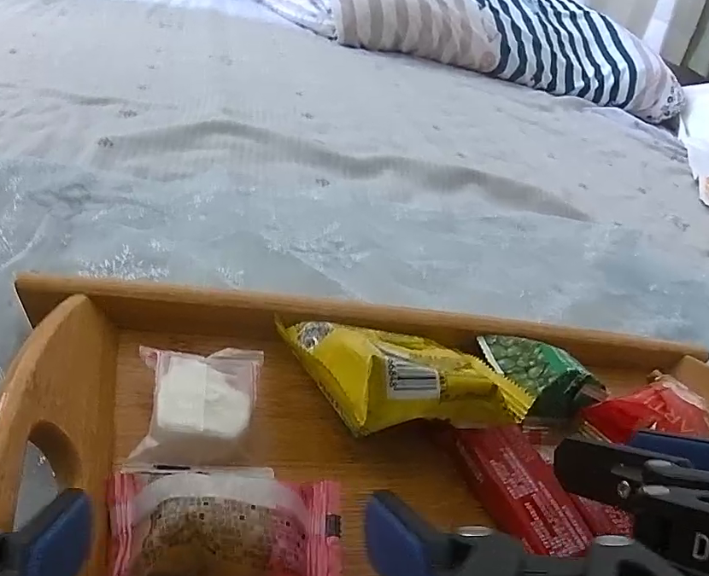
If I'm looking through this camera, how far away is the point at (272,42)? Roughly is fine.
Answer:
84 centimetres
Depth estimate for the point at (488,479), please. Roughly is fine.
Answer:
21 centimetres
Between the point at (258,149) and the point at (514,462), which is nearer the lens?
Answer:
The point at (514,462)
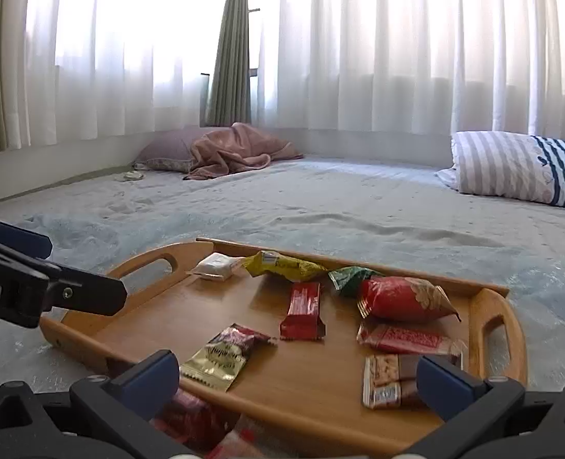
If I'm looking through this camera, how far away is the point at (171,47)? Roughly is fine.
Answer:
144 centimetres
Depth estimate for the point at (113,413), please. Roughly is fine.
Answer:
7 centimetres
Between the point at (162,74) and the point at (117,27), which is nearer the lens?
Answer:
The point at (117,27)
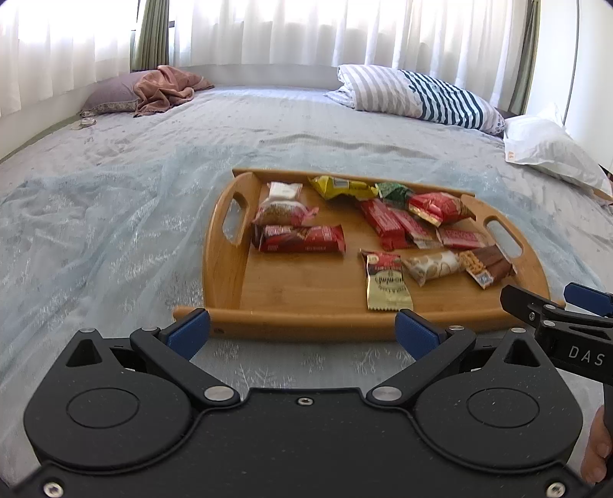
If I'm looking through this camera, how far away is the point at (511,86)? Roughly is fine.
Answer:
131 centimetres
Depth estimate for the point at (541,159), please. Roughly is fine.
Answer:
72 centimetres
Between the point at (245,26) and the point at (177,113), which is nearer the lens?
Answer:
The point at (177,113)
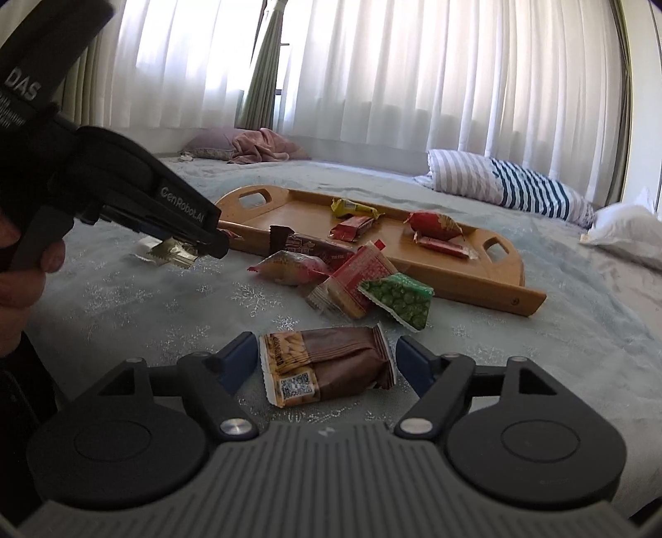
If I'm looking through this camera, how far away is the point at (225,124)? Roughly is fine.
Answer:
149 centimetres
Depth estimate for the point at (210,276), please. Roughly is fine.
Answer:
23 centimetres
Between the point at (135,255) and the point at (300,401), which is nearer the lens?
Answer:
The point at (300,401)
